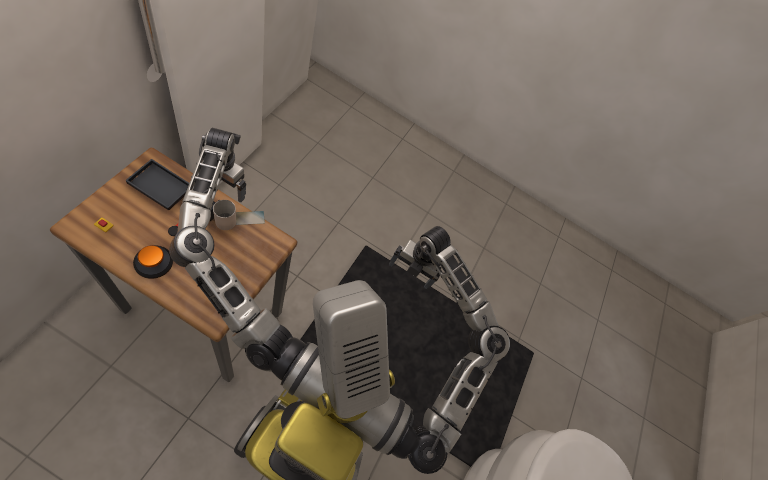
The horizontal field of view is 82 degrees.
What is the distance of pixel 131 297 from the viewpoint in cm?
203.7

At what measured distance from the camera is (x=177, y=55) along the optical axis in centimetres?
153.4

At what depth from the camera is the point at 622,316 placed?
2.705 m

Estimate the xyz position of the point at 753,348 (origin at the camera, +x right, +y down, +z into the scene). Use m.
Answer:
(2.079, 0.610, 2.488)

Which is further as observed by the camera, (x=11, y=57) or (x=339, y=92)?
(x=339, y=92)

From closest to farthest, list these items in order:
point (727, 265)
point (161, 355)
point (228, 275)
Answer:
point (228, 275) < point (161, 355) < point (727, 265)

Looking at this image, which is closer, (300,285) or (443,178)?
(300,285)

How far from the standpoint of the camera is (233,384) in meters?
1.979

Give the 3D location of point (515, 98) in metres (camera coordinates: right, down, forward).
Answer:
(0.744, -0.801, 2.502)

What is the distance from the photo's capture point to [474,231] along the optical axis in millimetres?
2714

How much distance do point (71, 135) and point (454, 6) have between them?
72.45 inches

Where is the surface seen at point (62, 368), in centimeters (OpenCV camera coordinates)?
(-133.9, 53.5, 184.2)

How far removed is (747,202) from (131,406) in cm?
309.8

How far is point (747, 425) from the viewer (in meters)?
2.256

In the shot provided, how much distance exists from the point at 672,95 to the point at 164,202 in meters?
2.253

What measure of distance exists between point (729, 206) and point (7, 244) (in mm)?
3227

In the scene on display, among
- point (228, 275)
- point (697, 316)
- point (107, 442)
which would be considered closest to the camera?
point (228, 275)

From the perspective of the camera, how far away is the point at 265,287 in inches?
87.38

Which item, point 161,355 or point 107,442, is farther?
point 161,355

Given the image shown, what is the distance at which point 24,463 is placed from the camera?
65.80 inches

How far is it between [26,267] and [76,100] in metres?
0.677

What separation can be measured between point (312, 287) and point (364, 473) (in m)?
0.898

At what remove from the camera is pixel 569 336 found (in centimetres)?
254.3
